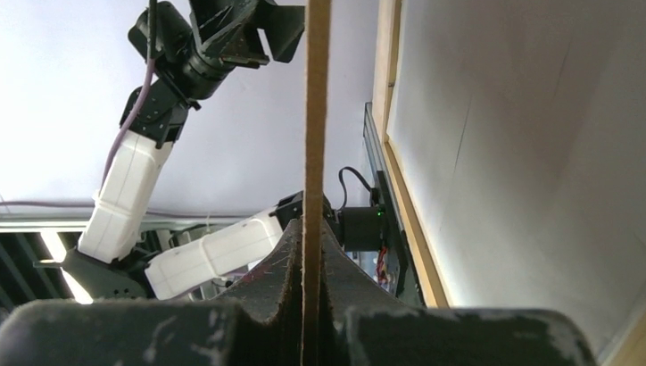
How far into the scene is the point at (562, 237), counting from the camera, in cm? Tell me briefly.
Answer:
Depth: 16.1 cm.
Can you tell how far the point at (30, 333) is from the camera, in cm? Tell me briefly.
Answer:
3.2 cm, roughly.
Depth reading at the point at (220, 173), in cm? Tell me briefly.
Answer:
Depth: 84.9 cm.
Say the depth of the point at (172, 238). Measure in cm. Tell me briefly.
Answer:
The camera is 85.6 cm from the point at (172, 238).
